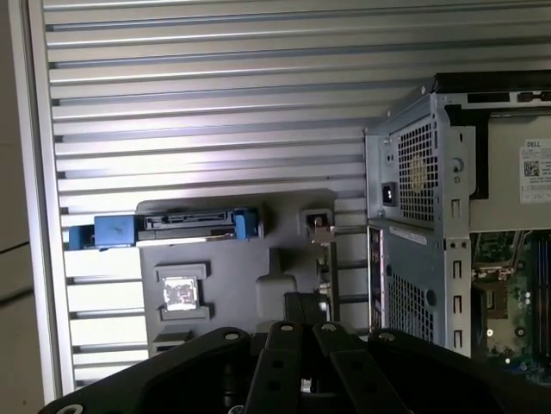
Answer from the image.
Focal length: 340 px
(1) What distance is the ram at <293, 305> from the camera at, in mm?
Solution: 150 millimeters.
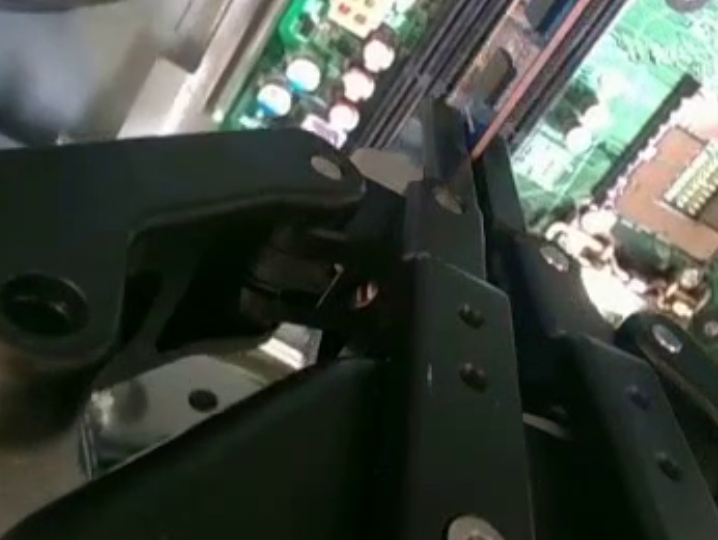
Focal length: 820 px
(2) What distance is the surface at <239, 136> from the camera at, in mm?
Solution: 109 millimeters.
